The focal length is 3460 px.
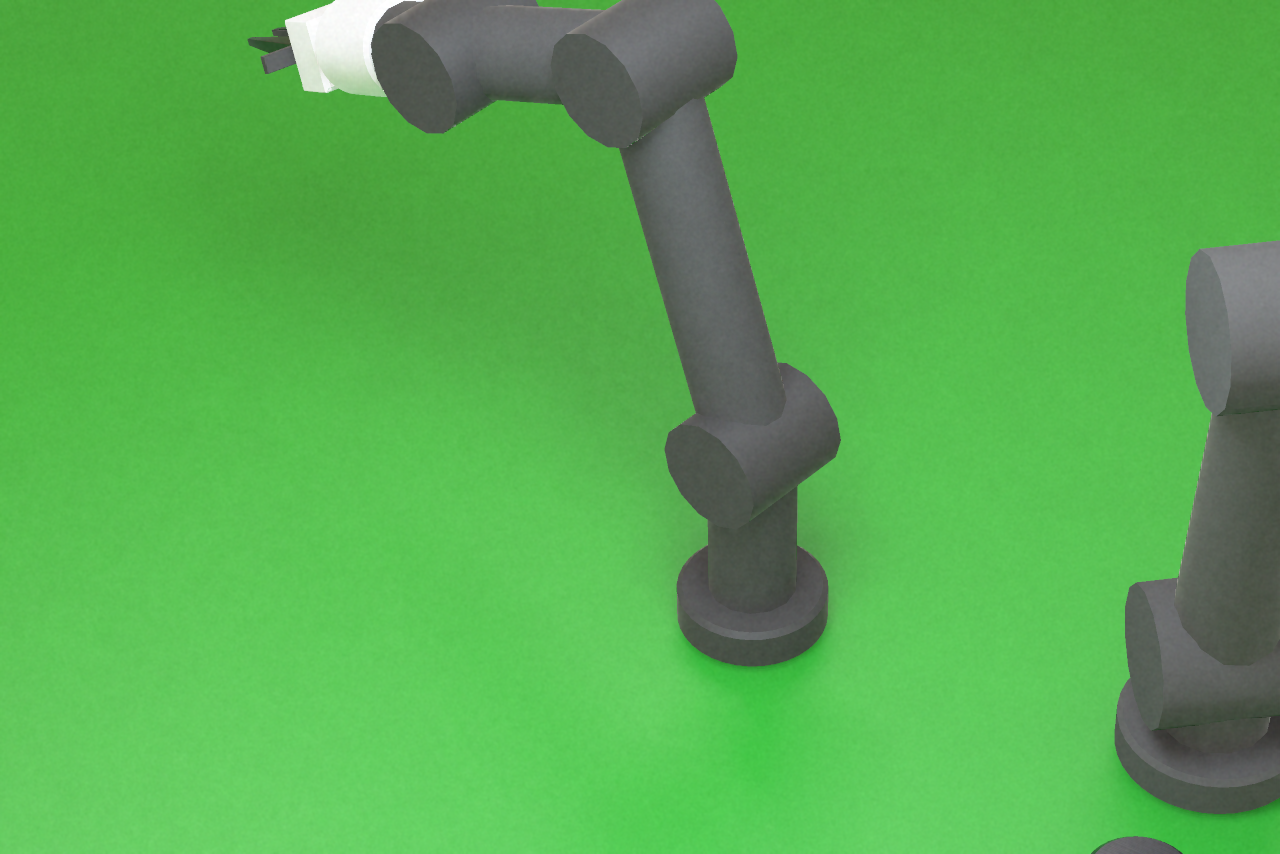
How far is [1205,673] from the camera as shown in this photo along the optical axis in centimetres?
233.8

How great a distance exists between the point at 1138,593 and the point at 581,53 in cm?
53.4

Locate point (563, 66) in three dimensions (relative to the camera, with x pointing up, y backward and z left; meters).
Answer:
(0.240, -2.304, 0.051)

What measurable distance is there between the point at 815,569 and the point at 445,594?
0.278 meters

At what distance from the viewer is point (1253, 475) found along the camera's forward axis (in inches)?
86.06

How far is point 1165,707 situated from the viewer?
7.695 ft

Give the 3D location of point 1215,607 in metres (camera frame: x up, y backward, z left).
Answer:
(-0.120, -2.298, -0.382)

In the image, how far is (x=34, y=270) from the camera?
289.1 centimetres

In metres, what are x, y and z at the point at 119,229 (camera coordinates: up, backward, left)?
(0.167, -2.931, 0.441)

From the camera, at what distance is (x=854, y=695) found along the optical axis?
2501 millimetres

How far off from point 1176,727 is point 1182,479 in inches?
13.08

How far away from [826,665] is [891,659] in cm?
4.8

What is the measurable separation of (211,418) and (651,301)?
1.234ft

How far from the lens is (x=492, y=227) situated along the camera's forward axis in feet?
9.589

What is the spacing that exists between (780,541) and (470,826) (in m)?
0.302

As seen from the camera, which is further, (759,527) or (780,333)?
(780,333)

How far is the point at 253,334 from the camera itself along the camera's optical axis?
9.261ft

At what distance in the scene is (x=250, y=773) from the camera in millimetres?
2455

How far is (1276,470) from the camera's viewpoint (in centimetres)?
217.7

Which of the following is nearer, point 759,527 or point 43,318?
point 759,527

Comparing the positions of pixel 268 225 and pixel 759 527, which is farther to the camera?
pixel 268 225
